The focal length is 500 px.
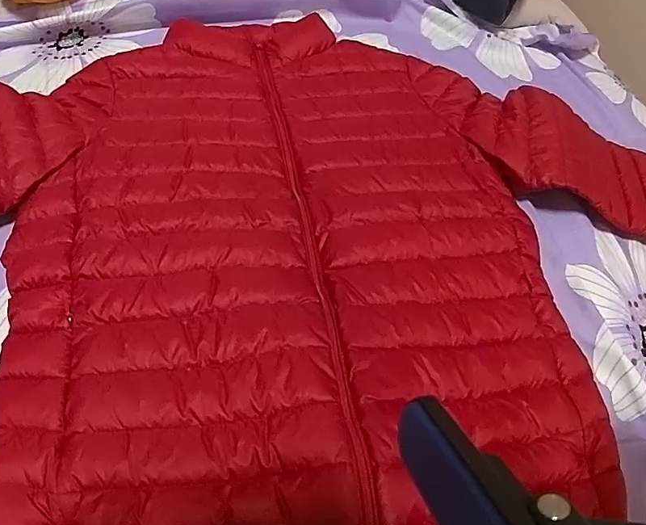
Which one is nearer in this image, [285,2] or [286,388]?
[286,388]

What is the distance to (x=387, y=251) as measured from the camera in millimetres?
338

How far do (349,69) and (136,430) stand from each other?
400 millimetres

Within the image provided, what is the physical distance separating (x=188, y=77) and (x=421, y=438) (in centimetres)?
42.7

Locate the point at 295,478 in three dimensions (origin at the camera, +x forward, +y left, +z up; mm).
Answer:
(228, 10, -105)

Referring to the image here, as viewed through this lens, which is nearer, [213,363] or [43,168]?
[213,363]

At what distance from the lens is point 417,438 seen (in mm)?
107

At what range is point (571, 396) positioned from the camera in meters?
0.300

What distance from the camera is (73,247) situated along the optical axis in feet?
1.002

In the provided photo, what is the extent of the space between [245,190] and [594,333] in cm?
29.3

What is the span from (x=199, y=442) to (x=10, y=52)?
544 millimetres

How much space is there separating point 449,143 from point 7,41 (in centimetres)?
53.1

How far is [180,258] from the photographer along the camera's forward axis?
1.006 ft

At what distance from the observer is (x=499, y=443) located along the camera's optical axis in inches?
10.42

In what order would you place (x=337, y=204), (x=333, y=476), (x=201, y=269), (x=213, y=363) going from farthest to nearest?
(x=337, y=204)
(x=201, y=269)
(x=213, y=363)
(x=333, y=476)

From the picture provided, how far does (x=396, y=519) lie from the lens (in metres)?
0.219

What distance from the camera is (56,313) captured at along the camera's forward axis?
275mm

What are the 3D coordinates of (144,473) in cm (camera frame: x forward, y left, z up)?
(22.0, 8.4, -10.6)

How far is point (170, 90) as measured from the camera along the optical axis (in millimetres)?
428

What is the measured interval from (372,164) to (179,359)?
226 mm

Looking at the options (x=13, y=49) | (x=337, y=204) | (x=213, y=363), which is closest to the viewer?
(x=213, y=363)

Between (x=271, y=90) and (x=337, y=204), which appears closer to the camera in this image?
(x=337, y=204)

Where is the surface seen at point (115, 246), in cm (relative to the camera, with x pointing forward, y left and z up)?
(30.7, 13.6, 1.1)
